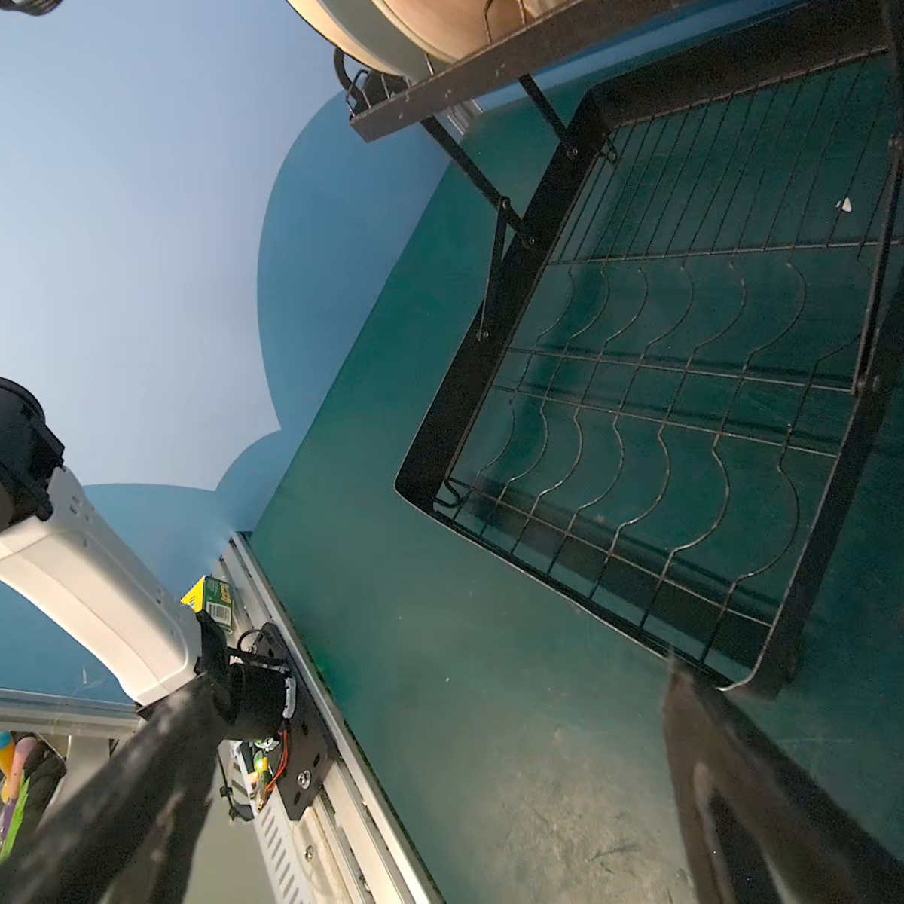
From the jaws, how far left or right is the black dish rack at (649, 428)? right 166 millimetres
Does the TCP fall short of the black dish rack at (649, 428) after 190 millimetres along its heading? (Y/N) Y
